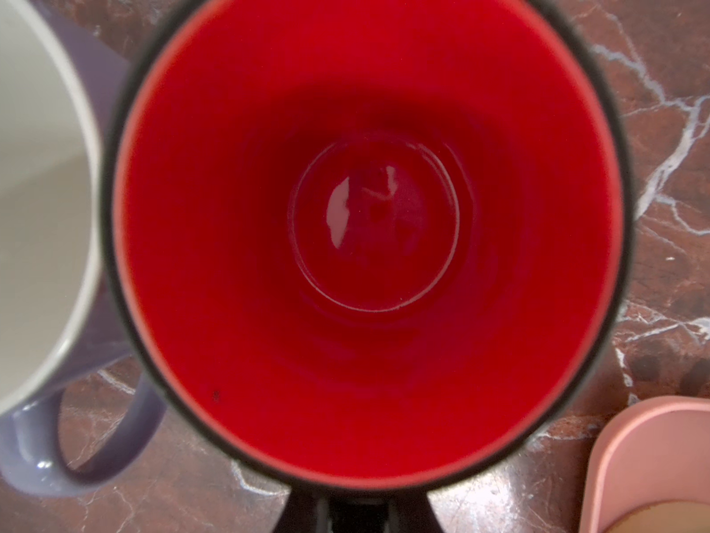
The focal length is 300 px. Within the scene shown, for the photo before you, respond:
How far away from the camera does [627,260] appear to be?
48 millimetres

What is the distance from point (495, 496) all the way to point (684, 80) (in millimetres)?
193

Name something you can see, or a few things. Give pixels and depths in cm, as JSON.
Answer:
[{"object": "red mug", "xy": [372, 231], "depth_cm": 12.7}, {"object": "purple mug", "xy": [31, 444], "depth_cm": 7.8}]

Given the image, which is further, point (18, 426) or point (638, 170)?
point (638, 170)

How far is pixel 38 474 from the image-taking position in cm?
8.1

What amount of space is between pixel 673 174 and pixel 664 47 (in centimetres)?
5.0

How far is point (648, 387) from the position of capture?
131mm

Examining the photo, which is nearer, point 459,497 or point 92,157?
point 92,157

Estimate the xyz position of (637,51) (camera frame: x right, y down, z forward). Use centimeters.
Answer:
(11.9, -8.5, 12.0)

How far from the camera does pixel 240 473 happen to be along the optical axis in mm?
155

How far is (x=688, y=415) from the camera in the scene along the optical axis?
0.414 ft

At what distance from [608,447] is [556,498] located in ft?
0.13

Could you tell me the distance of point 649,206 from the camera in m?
0.12

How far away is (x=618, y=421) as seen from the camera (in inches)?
4.87

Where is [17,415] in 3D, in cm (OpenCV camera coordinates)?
(-8.0, 3.3, 7.5)

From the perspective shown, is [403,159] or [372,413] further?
[403,159]

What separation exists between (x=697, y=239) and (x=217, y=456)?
0.801 ft

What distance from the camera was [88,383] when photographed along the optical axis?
15.9cm
